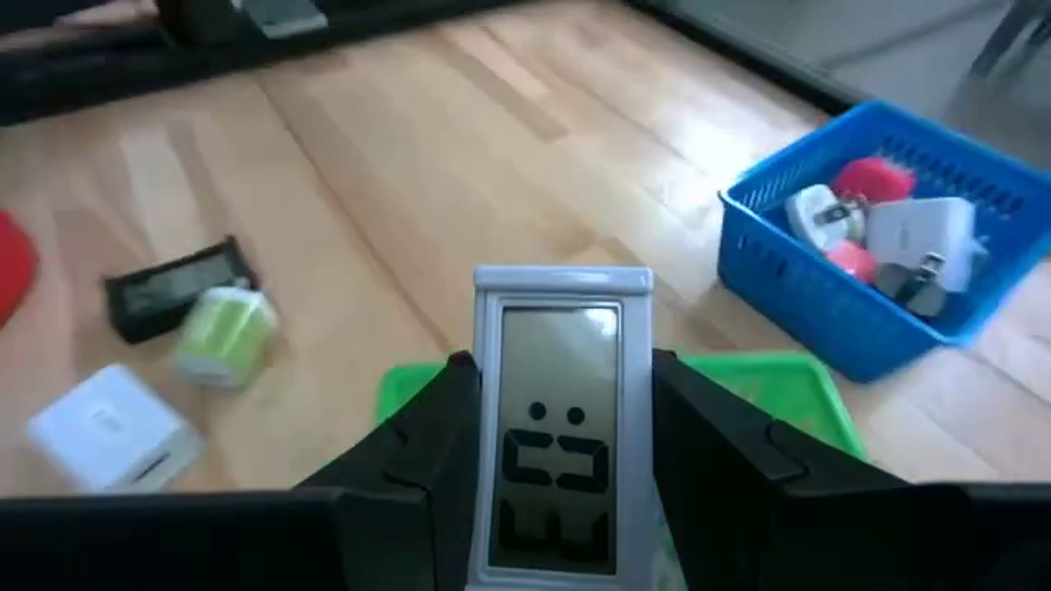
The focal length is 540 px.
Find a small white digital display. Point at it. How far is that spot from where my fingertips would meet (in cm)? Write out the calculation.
Where the fingertips would meet: pixel (575, 381), depth ~ 10.9 cm
Small white digital display: pixel (552, 517), depth ~ 9.8 cm
Ahead = object depth - fingertip depth = 9.8 - 10.9 = -1.1 cm
Right of the fingertips ~ -0.5 cm
Down from the fingertips ~ 2.3 cm
Straight-line distance = sqrt(ahead**2 + right**2 + down**2) = sqrt((-1.1)**2 + (-0.5)**2 + 2.3**2) = 2.6 cm
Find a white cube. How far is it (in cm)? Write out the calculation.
Pixel: (110, 434)
Edge pixels: (70, 391), (162, 485)
Size in the image = sqrt((162 - 70)**2 + (485 - 391)**2) = 132 px
Actual size ~ 5.0 cm
Depth = focal length * actual size / size in the image = 540 * 5.0 / 132 = 20.5 cm
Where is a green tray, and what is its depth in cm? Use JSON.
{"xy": [779, 380], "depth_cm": 19.0}
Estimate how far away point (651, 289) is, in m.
0.107
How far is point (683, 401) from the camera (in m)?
0.081
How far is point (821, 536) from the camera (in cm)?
5.1
